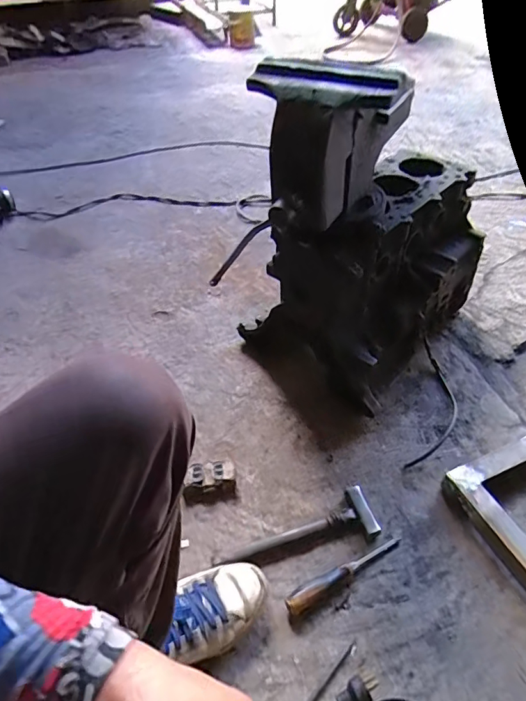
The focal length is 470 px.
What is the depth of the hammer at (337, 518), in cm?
72.1
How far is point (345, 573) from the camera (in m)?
0.68
